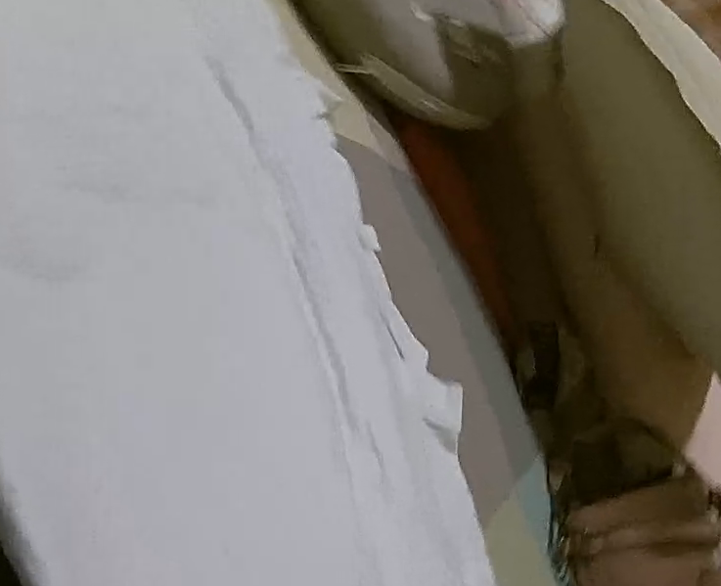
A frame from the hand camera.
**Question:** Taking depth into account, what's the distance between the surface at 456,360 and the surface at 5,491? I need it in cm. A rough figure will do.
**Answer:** 36 centimetres

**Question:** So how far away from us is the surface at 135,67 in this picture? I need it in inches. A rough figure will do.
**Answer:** 9 inches

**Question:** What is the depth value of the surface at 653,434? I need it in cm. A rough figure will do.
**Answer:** 64 centimetres

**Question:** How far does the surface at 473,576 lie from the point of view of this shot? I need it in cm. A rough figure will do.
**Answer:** 32 centimetres

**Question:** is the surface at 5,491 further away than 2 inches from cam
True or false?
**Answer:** true

